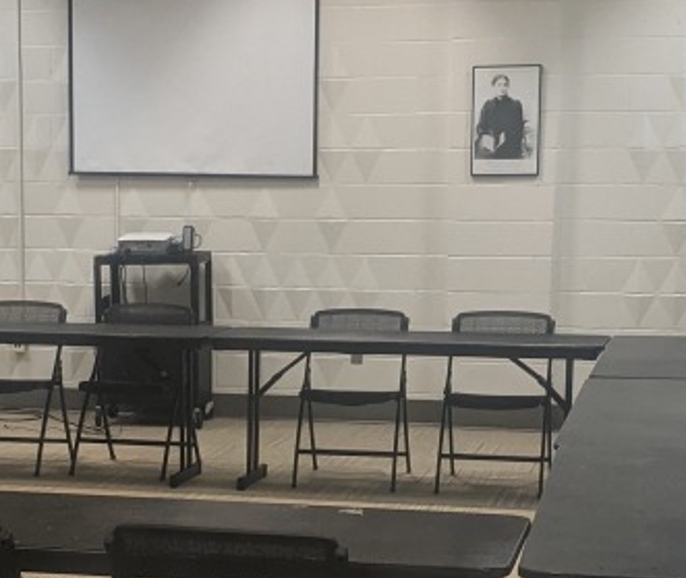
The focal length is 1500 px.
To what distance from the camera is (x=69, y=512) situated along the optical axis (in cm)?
335

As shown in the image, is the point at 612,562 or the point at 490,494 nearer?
the point at 612,562

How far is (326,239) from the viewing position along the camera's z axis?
8.75 meters

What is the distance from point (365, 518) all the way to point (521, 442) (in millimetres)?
5053

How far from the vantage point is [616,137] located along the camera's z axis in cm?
836

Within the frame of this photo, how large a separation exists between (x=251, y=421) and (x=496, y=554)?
4045mm

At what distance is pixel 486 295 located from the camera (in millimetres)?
8477

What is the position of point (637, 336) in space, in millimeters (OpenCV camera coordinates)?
(1503, 245, 7728)

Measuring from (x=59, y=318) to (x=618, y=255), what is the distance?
3094 mm

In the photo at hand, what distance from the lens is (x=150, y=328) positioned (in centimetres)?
728

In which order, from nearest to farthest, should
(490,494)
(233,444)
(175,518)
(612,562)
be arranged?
(612,562)
(175,518)
(490,494)
(233,444)

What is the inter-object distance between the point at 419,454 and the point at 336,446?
47cm

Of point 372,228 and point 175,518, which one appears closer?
point 175,518

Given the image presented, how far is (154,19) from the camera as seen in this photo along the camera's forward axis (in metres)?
8.80

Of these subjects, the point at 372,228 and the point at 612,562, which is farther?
the point at 372,228

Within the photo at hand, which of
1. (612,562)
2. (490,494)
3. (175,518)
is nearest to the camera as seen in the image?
(612,562)

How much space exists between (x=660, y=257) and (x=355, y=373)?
1.85m

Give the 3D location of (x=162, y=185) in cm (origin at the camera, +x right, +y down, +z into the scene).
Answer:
(-106, -61, 889)

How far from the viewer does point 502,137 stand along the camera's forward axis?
8.39 m

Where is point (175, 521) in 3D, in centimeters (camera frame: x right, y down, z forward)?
(-37, 51, 329)

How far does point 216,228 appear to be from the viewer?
8.84 metres

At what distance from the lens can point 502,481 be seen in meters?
7.19

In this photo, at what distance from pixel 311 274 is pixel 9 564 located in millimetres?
5987
